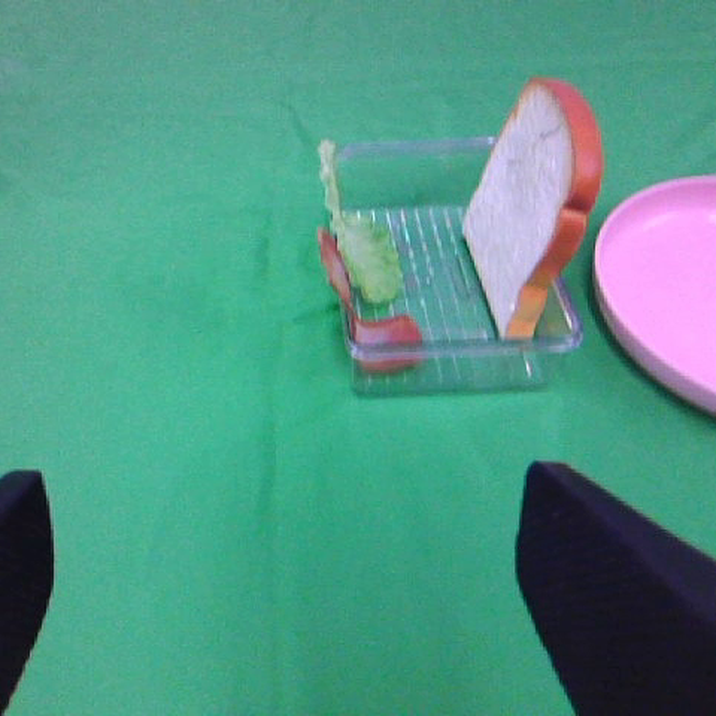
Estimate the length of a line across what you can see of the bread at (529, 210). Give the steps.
True span: about 14.0 cm
Edge pixels: (489, 306), (579, 93)
Span in pixels = sqrt((579 - 489)^2 + (306 - 93)^2) = 231 px
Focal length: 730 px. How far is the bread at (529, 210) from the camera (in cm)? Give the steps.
Distance = focal length * true span / span in pixels = 730 * 14.0 / 231 = 44.2 cm
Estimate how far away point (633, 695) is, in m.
0.088
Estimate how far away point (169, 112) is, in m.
0.653
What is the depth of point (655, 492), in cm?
40.2
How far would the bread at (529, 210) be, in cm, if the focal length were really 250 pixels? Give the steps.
Distance = focal length * true span / span in pixels = 250 * 14.0 / 231 = 15.2 cm
